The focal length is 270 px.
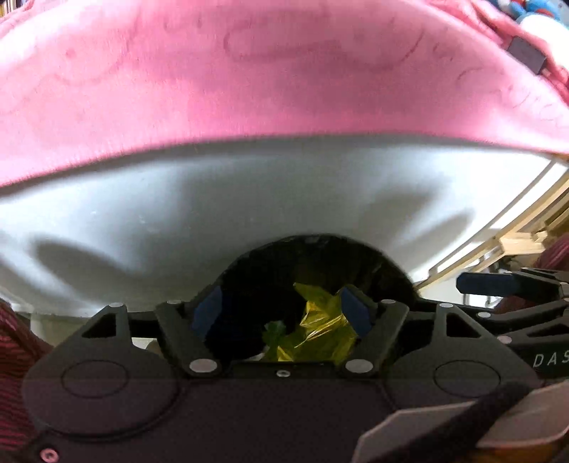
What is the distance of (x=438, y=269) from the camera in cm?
67.1

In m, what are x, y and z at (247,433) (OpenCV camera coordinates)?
(-0.007, 0.039, 0.039)

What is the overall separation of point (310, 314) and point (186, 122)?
0.852 ft

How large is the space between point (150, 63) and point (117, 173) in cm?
13.5

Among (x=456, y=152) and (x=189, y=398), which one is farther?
(x=456, y=152)

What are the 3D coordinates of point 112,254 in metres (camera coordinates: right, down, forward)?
(-0.222, 0.037, 0.298)

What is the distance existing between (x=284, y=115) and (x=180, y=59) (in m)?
0.061

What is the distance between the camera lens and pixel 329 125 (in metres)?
0.141

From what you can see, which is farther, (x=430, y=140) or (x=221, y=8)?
(x=430, y=140)

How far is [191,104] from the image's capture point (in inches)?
4.59

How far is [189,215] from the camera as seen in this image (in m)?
0.267

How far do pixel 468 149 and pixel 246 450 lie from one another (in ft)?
1.117

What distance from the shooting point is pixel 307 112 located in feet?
0.436

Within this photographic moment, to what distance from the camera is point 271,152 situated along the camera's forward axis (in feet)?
0.717

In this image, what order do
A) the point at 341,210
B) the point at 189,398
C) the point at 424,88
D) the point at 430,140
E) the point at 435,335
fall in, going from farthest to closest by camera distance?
the point at 341,210, the point at 430,140, the point at 424,88, the point at 435,335, the point at 189,398

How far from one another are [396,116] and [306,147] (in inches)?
3.64

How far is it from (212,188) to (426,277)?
0.693 metres

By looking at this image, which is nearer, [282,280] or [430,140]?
[430,140]

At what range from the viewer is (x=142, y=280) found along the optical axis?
0.376 meters

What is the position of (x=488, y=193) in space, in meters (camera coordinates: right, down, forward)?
(0.356, -0.055, 0.358)

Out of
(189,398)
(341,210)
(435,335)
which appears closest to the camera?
(189,398)

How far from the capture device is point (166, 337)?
0.240 ft

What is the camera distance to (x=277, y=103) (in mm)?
126
